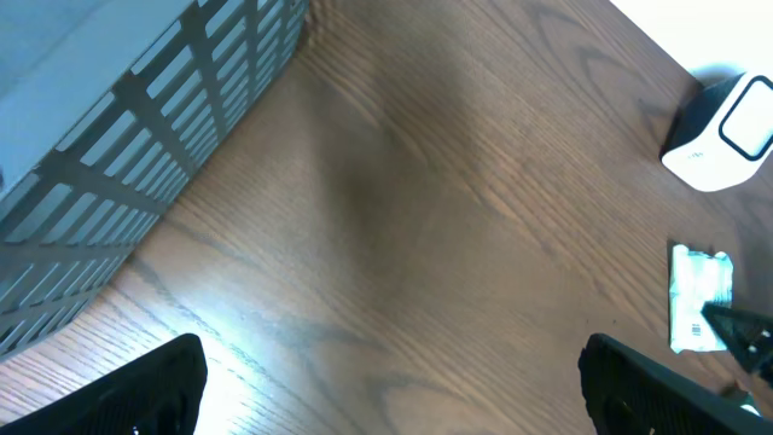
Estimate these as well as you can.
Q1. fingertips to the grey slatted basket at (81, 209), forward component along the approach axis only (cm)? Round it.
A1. 9

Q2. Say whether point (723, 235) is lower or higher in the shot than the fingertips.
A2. higher

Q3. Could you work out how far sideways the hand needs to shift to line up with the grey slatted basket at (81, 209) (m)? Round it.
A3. left: 0.14

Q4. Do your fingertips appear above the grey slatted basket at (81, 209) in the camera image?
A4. no

